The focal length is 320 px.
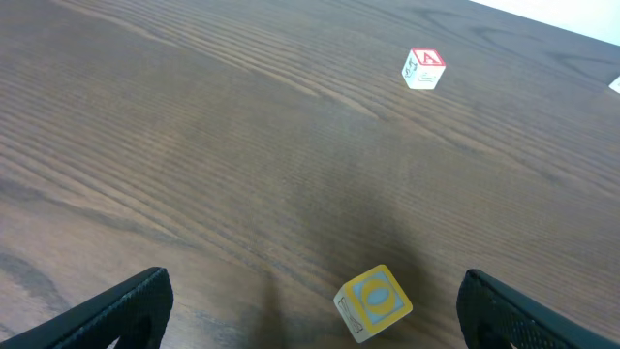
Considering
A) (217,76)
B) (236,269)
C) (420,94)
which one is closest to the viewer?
(236,269)

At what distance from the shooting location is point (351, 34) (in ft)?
1.272

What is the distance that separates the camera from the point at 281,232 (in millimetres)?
221

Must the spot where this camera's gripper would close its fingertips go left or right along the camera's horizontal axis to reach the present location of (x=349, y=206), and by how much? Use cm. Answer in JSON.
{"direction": "right", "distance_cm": 2.9}

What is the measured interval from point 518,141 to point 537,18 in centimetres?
32.0

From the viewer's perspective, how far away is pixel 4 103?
0.834 ft

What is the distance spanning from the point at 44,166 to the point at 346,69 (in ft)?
0.926

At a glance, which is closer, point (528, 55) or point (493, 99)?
point (493, 99)

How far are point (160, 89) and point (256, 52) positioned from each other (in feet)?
0.357

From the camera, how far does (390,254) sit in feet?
0.730

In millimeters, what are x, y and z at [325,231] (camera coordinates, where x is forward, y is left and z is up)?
(226, -9, -40)

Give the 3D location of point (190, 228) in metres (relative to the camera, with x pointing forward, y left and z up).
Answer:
(0.213, 0.083, -0.036)

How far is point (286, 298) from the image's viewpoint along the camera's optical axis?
19.5cm

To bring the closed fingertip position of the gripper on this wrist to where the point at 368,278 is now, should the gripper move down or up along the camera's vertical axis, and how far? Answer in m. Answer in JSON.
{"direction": "down", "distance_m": 0.024}

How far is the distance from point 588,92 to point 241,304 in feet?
1.538

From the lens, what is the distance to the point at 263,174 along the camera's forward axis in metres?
0.247

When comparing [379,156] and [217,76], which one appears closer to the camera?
[379,156]

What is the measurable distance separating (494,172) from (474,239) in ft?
0.263

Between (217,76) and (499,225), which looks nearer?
(499,225)

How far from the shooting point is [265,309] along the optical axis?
0.190 meters

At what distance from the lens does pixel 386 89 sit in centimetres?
33.2

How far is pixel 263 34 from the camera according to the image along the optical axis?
361mm

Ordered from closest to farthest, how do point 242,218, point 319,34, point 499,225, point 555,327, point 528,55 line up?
point 555,327
point 242,218
point 499,225
point 319,34
point 528,55

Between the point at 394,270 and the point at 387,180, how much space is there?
0.076m

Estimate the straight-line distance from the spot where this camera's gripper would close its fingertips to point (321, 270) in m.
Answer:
0.117

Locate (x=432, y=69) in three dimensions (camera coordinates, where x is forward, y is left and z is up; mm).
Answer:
(318, -122, 107)

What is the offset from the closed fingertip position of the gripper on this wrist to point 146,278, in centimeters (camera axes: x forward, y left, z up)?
(-1.2, 4.3, 0.6)
